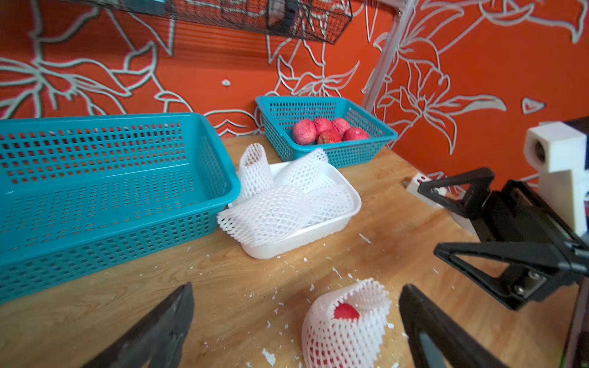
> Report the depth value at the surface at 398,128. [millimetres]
803 mm
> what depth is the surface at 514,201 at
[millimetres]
227 mm
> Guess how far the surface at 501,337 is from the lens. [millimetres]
323 mm
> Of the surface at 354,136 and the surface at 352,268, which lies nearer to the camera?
the surface at 352,268
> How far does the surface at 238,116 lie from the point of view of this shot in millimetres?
605 mm
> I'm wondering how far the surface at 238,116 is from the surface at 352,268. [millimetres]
482 mm
